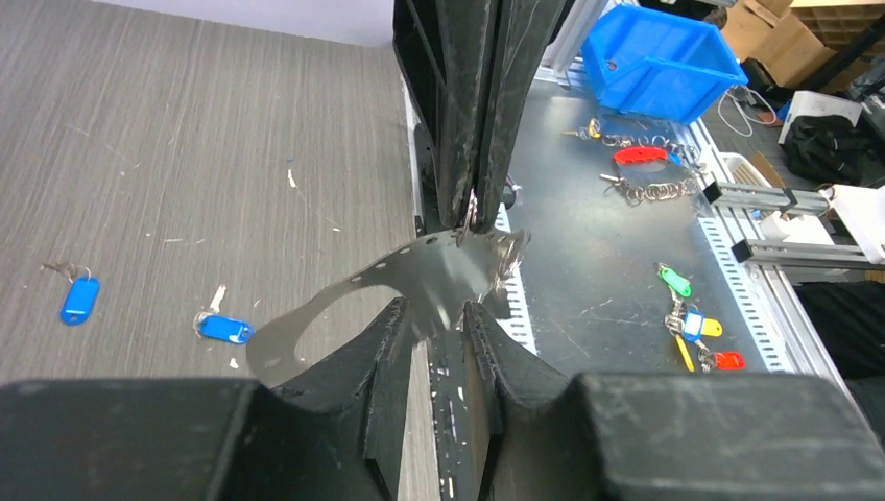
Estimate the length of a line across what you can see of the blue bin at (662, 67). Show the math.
Physical size: about 26.8 cm
Opposite edges: (583, 48), (738, 84)
Size in the image = sqrt((738 - 583)^2 + (84 - 48)^2) = 159 px
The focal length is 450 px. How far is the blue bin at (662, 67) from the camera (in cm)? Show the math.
Depth = focal length * physical size / size in the image = 450 * 26.8 / 159 = 75.8 cm
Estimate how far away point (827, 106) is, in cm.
253.6
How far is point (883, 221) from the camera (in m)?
0.75
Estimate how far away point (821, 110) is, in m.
2.53
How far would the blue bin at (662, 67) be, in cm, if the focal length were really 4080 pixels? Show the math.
Depth = focal length * physical size / size in the image = 4080 * 26.8 / 159 = 687.7 cm
